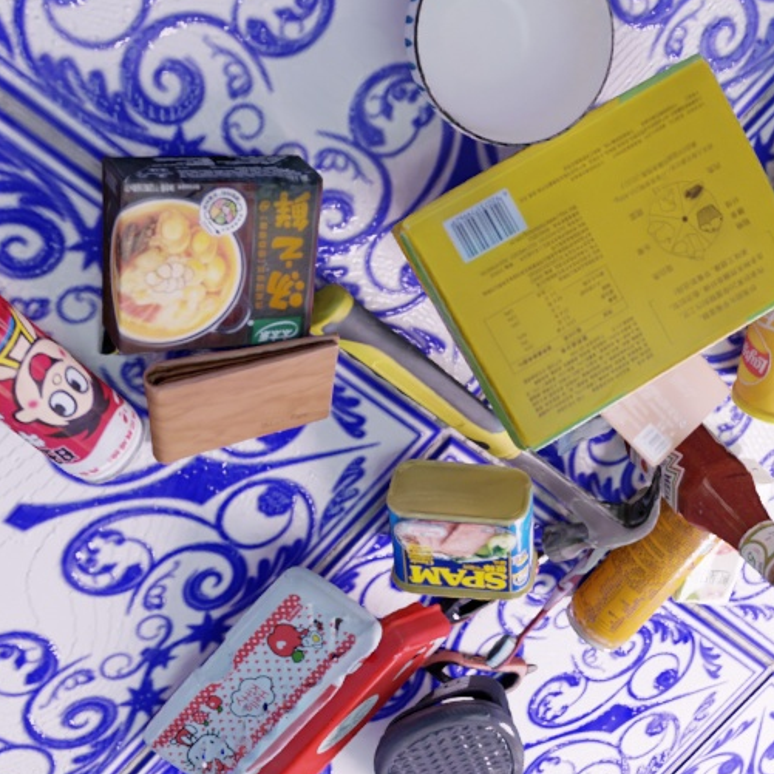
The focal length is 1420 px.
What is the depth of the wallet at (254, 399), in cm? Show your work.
Opposite edges: (149, 416), (334, 380)
Actual size ~ 11.3 cm
Apparent size = sqrt((334 - 149)**2 + (416 - 380)**2) = 188 px
Depth = focal length * actual size / apparent size = 1420 * 11.3 / 188 = 85.4 cm
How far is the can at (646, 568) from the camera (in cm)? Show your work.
Opposite edges: (579, 636), (691, 524)
Actual size ~ 12.4 cm
Apparent size = sqrt((691 - 579)**2 + (636 - 524)**2) = 158 px
Depth = focal length * actual size / apparent size = 1420 * 12.4 / 158 = 111.4 cm
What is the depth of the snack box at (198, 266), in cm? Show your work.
Opposite edges: (102, 254), (317, 254)
Actual size ~ 12.2 cm
Apparent size = 317 - 102 = 215 px
Depth = focal length * actual size / apparent size = 1420 * 12.2 / 215 = 80.6 cm
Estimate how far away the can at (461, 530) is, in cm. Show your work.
Opposite edges: (390, 530), (534, 530)
Actual size ~ 9.9 cm
Apparent size = 534 - 390 = 144 px
Depth = focal length * actual size / apparent size = 1420 * 9.9 / 144 = 97.6 cm
